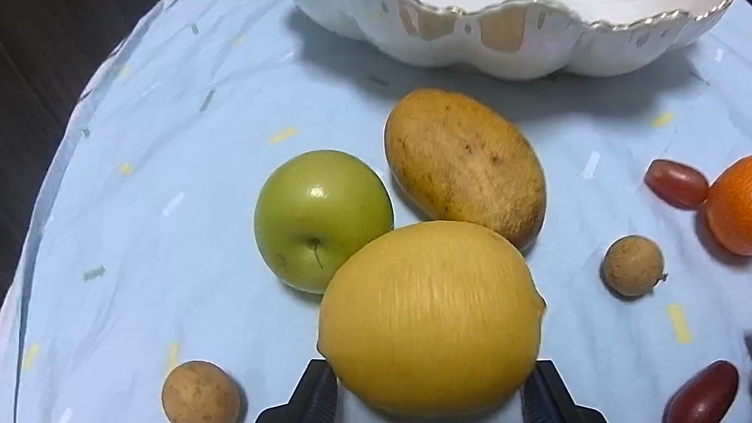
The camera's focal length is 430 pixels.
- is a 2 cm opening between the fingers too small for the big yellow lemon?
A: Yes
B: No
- A
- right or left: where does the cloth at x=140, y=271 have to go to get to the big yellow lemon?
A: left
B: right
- B
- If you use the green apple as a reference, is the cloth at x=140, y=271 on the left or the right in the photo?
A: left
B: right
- A
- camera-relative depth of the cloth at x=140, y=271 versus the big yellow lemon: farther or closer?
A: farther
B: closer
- A
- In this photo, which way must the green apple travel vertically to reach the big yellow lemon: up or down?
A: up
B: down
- B
